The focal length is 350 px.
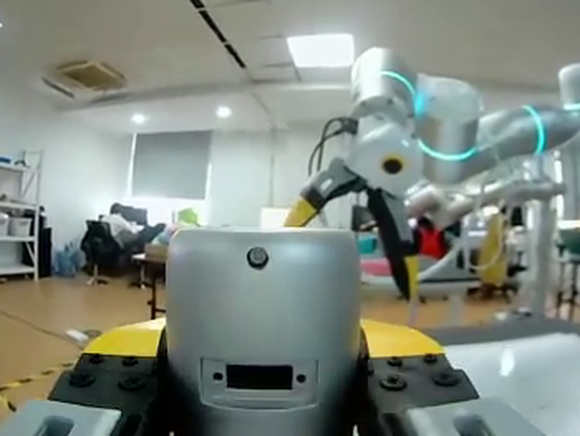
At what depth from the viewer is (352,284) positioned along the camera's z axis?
8.4 centimetres

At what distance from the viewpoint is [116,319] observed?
2833mm

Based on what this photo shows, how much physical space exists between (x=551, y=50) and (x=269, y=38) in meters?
2.89

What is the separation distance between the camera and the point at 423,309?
3.37m

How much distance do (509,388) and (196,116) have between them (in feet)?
16.25

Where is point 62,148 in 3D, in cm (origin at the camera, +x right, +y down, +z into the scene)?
(-335.0, -93.6, 430.8)

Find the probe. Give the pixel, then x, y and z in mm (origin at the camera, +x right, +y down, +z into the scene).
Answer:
(262,411), at (-6, 46, 74)

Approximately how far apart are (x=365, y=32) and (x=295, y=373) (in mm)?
3207

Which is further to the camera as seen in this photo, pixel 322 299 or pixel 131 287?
pixel 131 287

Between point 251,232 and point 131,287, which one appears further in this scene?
point 131,287

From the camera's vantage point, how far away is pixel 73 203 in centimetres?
458.1

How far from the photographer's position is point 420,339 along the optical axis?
0.292 feet

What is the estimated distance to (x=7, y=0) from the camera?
1.71 metres

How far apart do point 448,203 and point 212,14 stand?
7.432 feet

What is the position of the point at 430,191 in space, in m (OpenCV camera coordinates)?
(0.651, -0.109, 1.539)

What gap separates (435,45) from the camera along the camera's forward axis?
2.85m

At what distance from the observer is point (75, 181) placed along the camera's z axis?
4.59 meters

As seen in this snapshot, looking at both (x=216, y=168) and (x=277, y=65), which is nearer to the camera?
(x=277, y=65)
